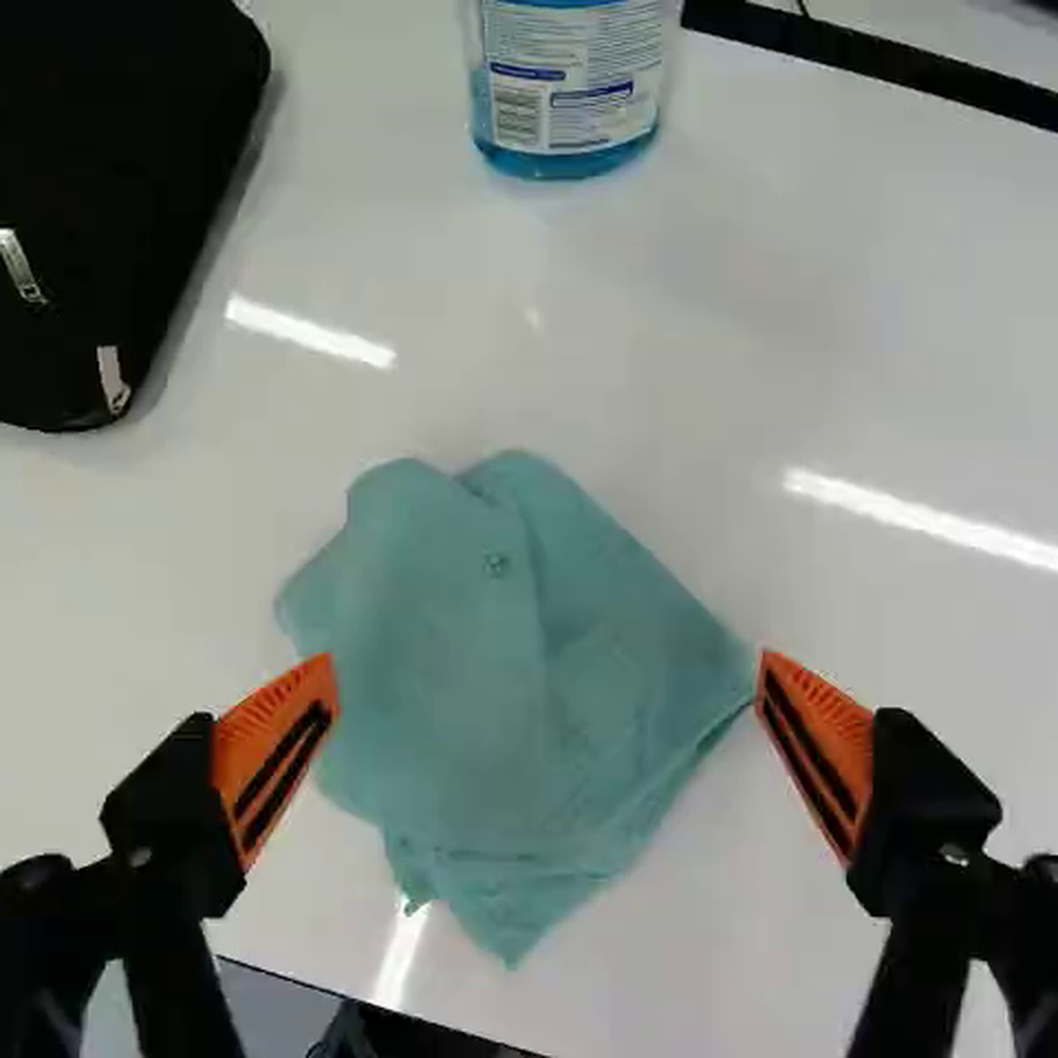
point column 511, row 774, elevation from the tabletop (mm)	35
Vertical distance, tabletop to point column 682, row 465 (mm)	0
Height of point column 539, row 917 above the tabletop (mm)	19
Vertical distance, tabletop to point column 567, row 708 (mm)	30
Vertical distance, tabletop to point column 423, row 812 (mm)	34
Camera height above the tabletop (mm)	286
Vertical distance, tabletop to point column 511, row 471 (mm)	17
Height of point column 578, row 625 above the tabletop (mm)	24
